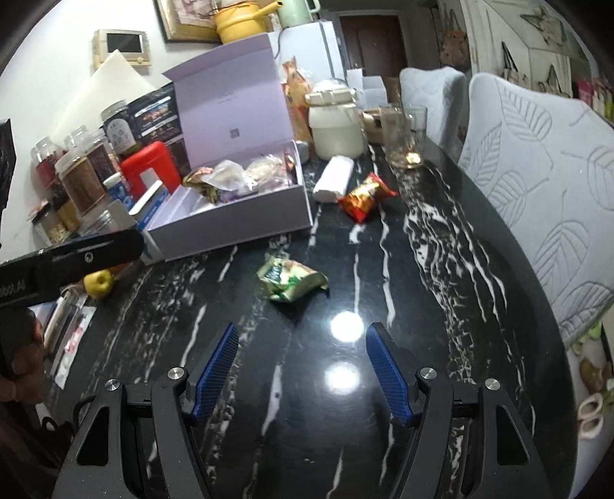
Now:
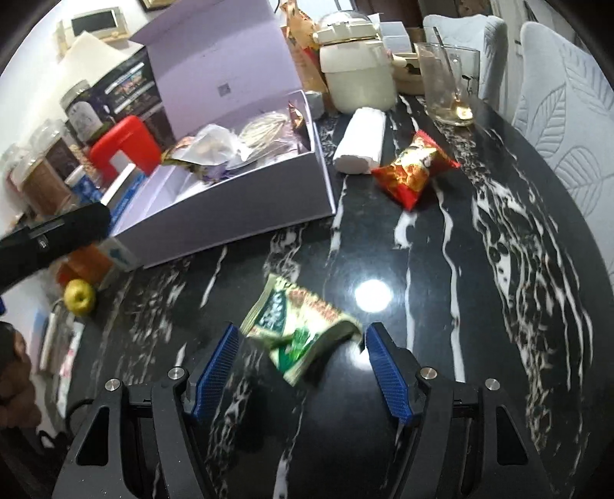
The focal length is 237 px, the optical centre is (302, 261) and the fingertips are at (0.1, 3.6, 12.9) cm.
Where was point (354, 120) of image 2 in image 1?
[329, 165]
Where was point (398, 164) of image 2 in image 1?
[354, 194]
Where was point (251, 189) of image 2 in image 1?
[253, 209]
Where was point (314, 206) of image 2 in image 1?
[299, 221]
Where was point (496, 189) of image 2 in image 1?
[425, 208]
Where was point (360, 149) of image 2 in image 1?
[331, 186]
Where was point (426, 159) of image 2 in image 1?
[372, 190]
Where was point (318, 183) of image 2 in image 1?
[302, 206]
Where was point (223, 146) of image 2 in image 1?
[237, 177]
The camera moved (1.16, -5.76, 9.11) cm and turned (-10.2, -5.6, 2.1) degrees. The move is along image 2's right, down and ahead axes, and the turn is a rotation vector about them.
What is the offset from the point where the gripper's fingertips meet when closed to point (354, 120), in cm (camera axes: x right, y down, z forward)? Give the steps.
Same point in image 1: (329, 165)
Lens distortion: too large to triangulate
Depth by eye ≈ 23.8 cm
Right of the camera ≈ 6.2 cm
Down from the camera ≈ -16.6 cm
Offset = (right, down, depth) - fingertips = (6.2, -16.6, 23.8) - (0.1, 3.6, 12.9) = (6.1, -20.2, 10.9) cm
Is that point where the fingertips would close? no
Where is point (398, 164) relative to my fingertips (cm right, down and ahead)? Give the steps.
Same point in image 1: (354, 194)
Lens distortion: too large to triangulate
Depth by eye ≈ 16.0 cm
Right of the camera ≈ 7.4 cm
Down from the camera ≈ -7.5 cm
Offset = (right, down, depth) - fingertips = (7.4, -7.5, 16.0) - (0.1, 3.6, 12.9) = (7.3, -11.1, 3.1) cm
Is that point where the fingertips would close? no
